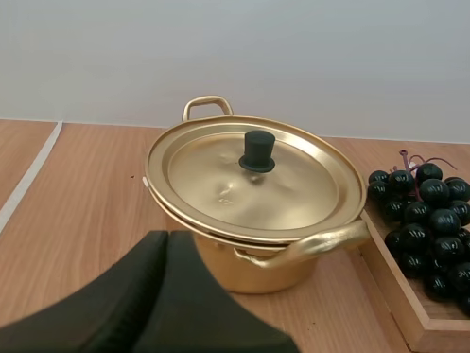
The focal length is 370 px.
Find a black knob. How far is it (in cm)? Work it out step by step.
Position in the image: (257, 149)
Edges: (256, 130), (256, 172)
Apparent span = 172 - 130 = 42 px
Real span ≈ 3.3 cm
Distance from the camera = focal length * real span / apparent span = 370 * 3.3 / 42 = 29.1 cm
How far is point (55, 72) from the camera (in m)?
0.458
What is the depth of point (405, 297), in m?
0.258
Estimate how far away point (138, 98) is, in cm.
48.1
